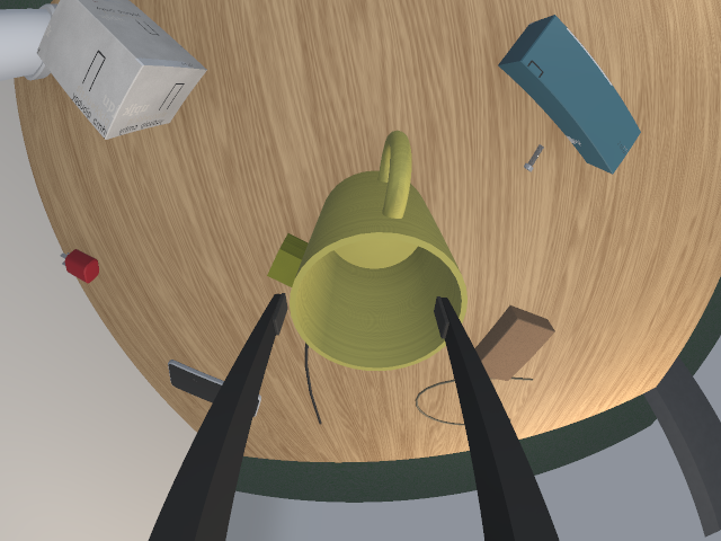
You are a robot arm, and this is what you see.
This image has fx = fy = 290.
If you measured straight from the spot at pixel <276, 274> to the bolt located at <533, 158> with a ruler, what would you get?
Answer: Estimated: 23 centimetres.
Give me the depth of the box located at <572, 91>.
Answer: The depth is 13 centimetres.
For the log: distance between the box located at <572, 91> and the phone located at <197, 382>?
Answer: Just about 52 centimetres.
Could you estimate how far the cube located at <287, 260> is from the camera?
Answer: Its depth is about 22 centimetres.
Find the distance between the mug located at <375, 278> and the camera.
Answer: Maybe 24 centimetres.
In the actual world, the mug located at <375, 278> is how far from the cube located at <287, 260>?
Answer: I'd say 7 centimetres.
